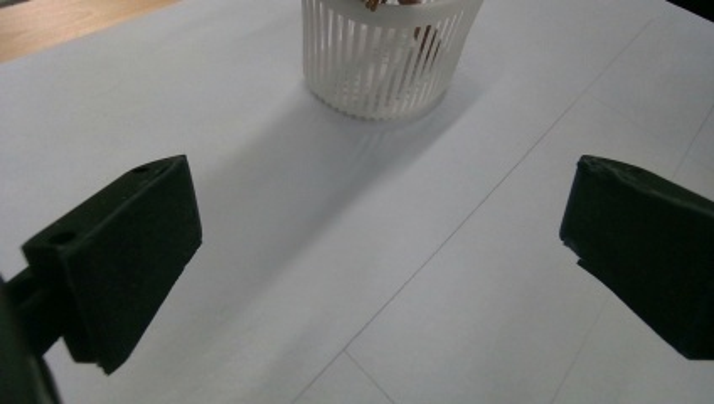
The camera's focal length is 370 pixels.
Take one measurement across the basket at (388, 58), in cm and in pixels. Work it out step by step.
True size ≈ 10.7 cm
Opposite edges: (303, 60), (457, 60)
Size in the image = 457 − 303 = 154 px
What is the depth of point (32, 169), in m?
0.214
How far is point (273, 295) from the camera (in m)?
0.195
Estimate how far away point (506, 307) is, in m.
0.208
